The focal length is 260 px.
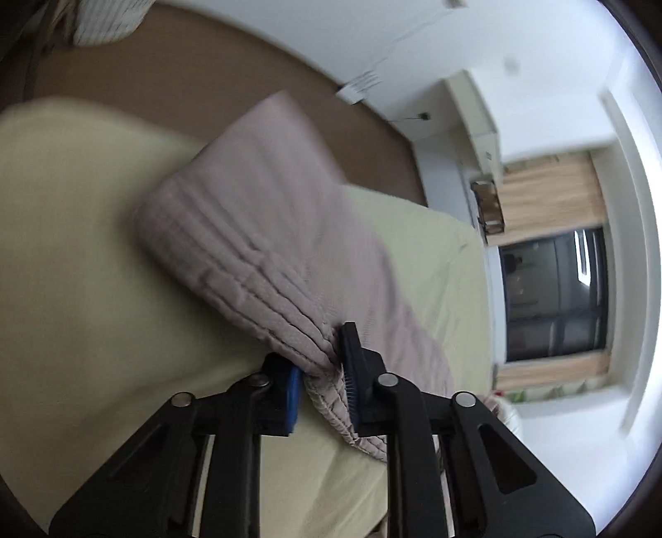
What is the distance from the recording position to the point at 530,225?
2049mm

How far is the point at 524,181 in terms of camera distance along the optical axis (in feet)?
6.536

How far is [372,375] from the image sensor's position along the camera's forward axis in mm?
83

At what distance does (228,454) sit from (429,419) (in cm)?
5.7

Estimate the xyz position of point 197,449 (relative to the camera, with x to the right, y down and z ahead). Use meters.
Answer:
(-0.038, 0.053, 0.054)

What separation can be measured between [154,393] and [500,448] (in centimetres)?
14.6

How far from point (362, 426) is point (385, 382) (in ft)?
0.054

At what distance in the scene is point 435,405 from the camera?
0.068 metres

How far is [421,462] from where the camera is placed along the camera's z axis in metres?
0.044

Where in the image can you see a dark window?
(555, 289)

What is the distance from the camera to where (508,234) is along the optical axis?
2237mm

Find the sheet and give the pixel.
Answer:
(83, 248)

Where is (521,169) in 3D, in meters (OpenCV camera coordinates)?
(2.104, -1.086, 1.972)

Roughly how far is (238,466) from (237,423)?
0.014m

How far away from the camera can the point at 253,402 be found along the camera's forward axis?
6.7 centimetres

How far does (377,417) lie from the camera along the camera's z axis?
0.066 meters
